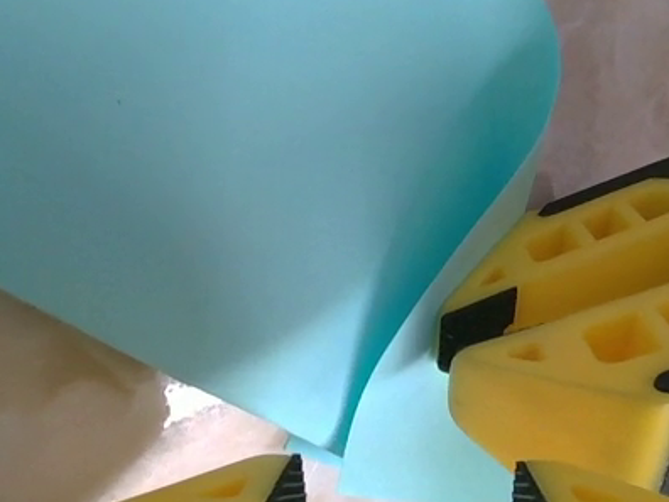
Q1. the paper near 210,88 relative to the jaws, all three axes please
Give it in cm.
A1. That's 2.9 centimeters to the left, 5.1 centimeters up and 2.6 centimeters forward.

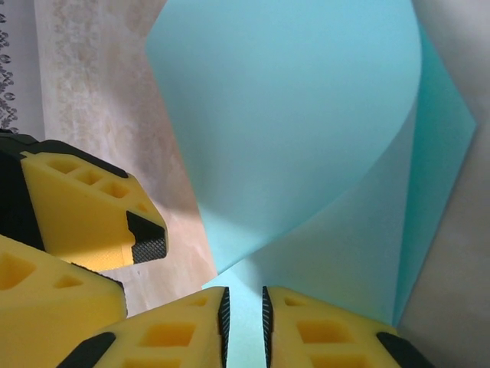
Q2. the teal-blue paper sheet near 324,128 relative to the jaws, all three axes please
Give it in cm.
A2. That's 2.0 centimeters to the right, 5.2 centimeters up and 0.9 centimeters forward.

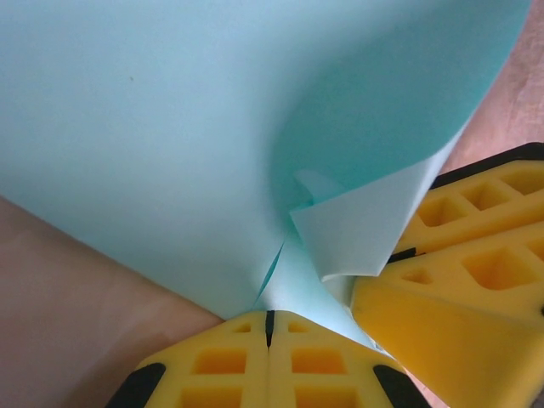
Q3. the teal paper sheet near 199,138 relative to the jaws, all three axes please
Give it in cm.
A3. That's 1.6 centimeters to the left, 5.3 centimeters up and 0.3 centimeters forward.

